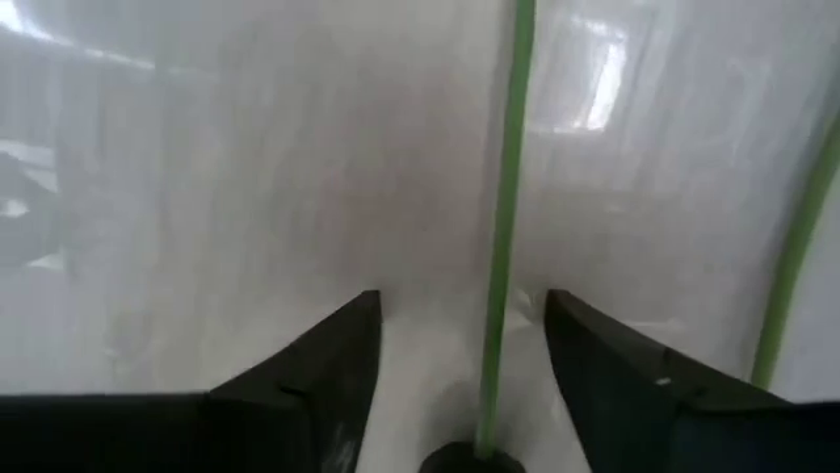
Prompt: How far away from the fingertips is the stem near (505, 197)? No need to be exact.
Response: ~0.03 m

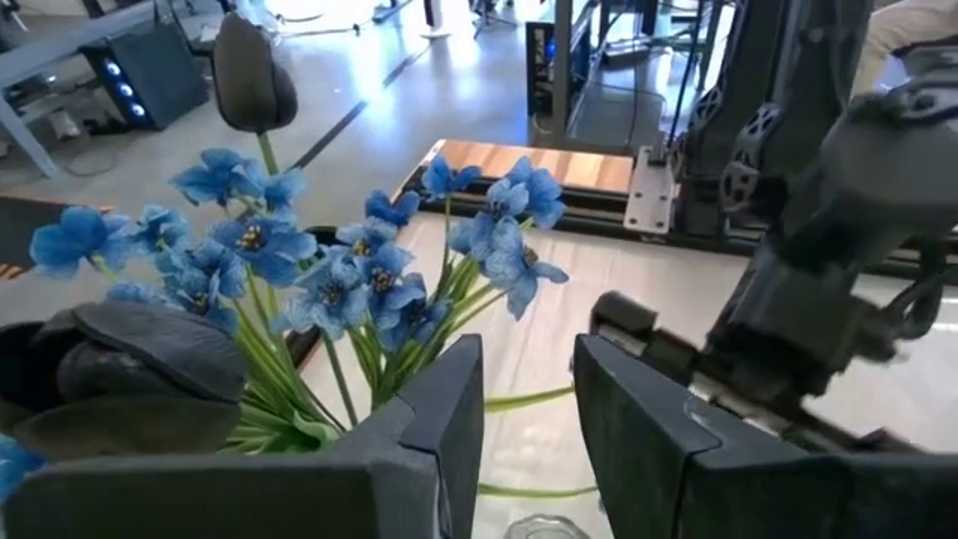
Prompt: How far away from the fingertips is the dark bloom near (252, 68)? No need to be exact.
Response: ~0.17 m

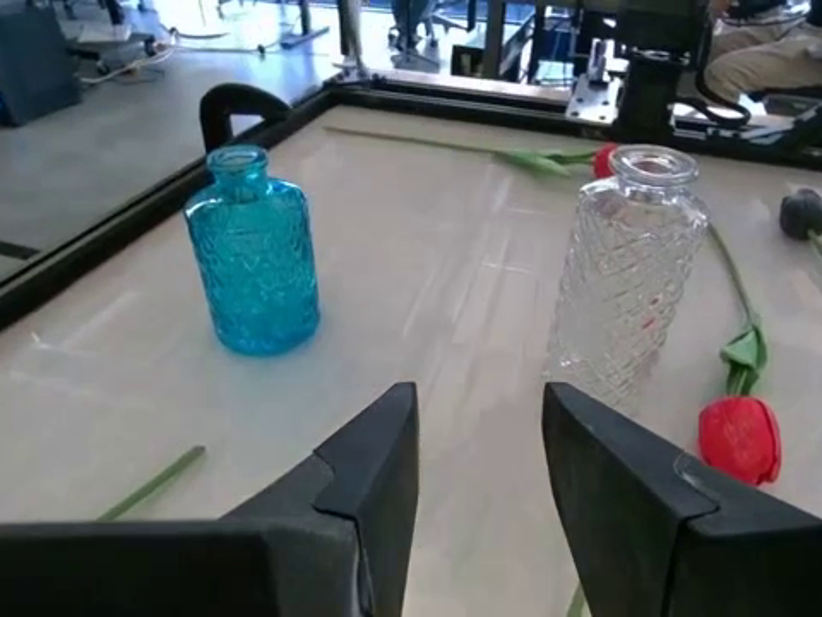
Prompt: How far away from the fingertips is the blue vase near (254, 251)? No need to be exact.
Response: ~0.21 m

